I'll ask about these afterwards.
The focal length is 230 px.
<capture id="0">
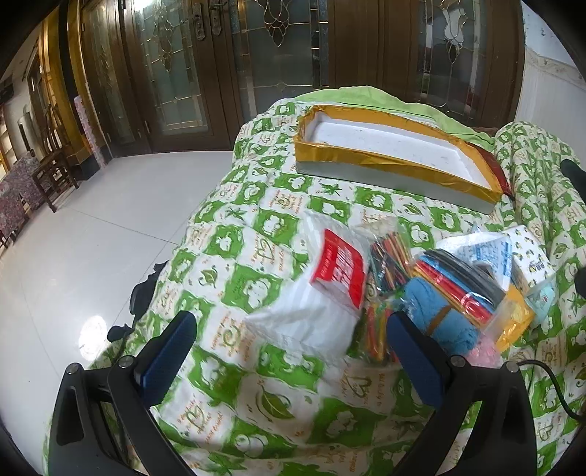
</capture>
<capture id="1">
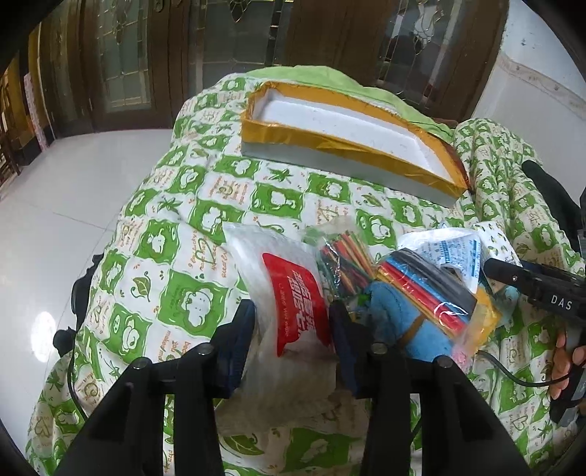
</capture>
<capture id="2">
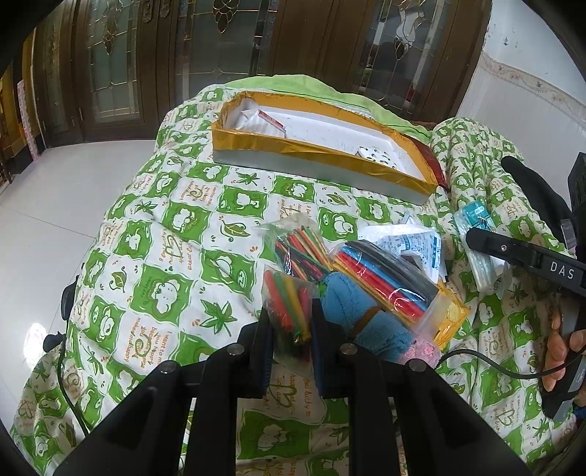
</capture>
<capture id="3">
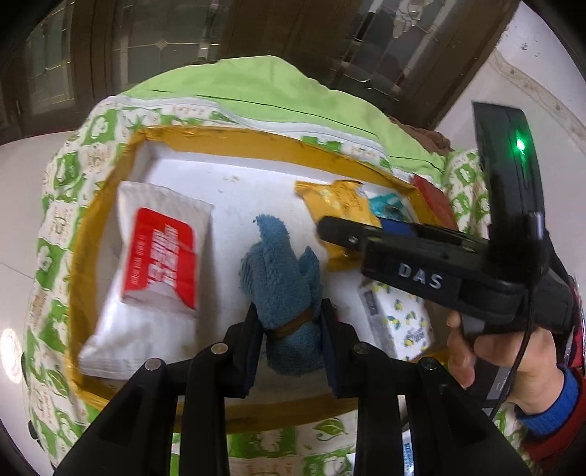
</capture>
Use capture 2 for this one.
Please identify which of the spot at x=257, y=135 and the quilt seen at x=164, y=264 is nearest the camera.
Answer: quilt seen at x=164, y=264
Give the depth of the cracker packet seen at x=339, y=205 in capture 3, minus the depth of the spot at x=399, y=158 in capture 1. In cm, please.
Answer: -3.9
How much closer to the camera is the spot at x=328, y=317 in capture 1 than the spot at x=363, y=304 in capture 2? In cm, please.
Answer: 2.5
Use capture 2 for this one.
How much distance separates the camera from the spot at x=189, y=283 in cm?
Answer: 14.8
